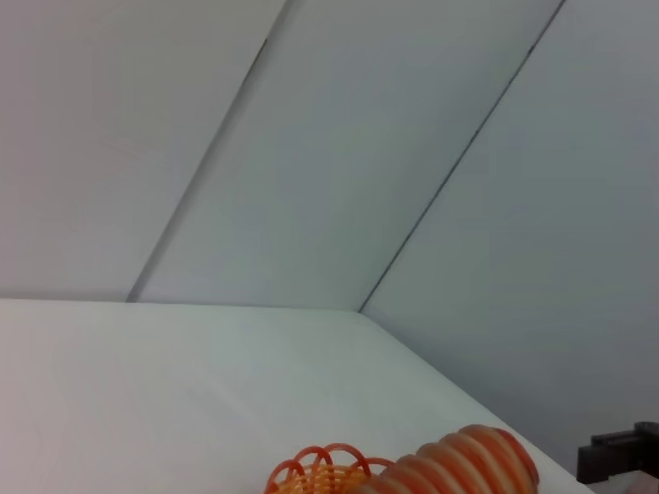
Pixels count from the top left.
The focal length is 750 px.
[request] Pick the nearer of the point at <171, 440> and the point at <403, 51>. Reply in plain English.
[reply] The point at <171, 440> is in front.
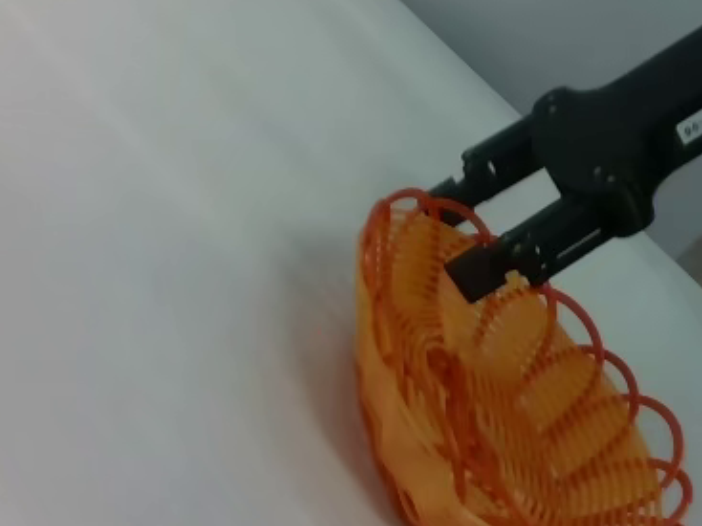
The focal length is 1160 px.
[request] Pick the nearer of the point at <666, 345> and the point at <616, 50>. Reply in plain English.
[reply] The point at <666, 345> is in front.
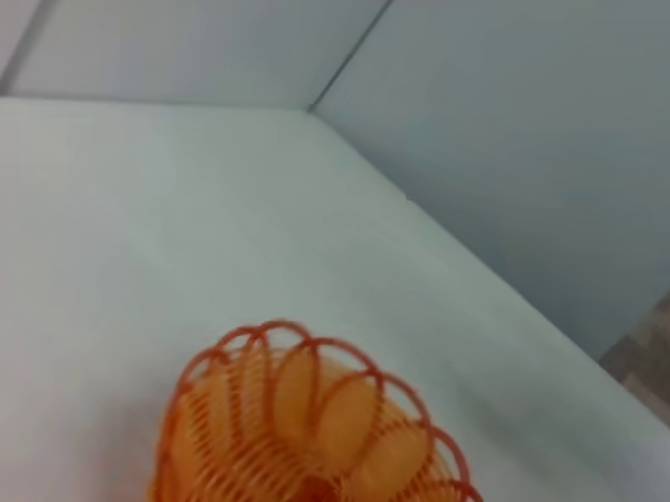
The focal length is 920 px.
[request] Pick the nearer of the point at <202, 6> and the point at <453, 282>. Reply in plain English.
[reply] The point at <202, 6> is in front.
